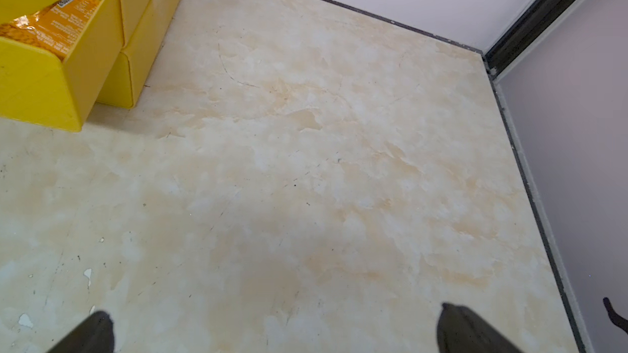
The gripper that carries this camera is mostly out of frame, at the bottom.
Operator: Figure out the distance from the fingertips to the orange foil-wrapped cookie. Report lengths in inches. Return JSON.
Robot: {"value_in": 10.4}
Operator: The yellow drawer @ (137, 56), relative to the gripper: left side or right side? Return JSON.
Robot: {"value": "left"}
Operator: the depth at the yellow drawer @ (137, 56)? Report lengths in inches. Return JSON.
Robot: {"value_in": 12.4}
